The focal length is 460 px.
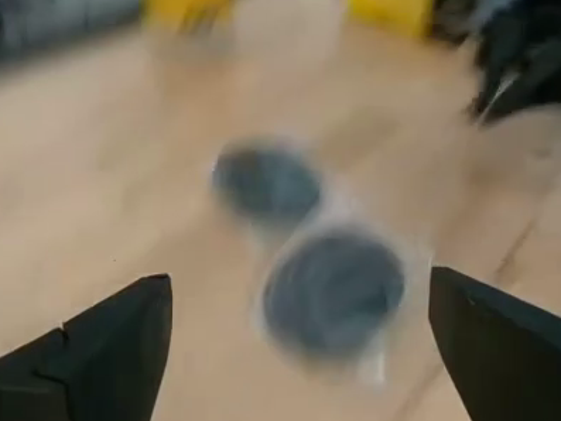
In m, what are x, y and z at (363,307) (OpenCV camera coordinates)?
(0.053, 0.062, 0.297)

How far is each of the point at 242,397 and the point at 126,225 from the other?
0.484ft

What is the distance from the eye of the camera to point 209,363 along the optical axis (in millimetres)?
263

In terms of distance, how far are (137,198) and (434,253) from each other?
0.22m

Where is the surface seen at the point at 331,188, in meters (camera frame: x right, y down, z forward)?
(0.040, -0.017, 0.366)

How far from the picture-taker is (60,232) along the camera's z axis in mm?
315

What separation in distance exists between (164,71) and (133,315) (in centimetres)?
42.3

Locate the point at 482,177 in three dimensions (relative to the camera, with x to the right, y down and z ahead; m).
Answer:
(0.168, -0.028, 0.391)

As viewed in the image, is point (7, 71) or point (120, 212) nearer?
point (120, 212)

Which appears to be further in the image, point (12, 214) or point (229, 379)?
point (12, 214)

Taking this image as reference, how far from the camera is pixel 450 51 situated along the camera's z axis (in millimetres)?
528

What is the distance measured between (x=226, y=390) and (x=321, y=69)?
1.136 feet

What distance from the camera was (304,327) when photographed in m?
0.28

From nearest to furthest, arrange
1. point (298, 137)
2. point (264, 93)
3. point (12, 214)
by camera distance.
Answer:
1. point (12, 214)
2. point (298, 137)
3. point (264, 93)

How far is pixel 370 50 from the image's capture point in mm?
518

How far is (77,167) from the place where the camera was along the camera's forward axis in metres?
0.36

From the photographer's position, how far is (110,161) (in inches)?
14.43

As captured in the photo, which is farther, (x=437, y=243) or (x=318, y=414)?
(x=437, y=243)

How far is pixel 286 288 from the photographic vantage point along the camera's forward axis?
0.987 feet

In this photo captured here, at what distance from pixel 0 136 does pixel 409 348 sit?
0.36 meters

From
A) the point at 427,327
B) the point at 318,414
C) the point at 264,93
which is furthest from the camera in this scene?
the point at 264,93

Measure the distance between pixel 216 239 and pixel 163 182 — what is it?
0.232 feet

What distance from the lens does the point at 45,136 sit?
380 millimetres
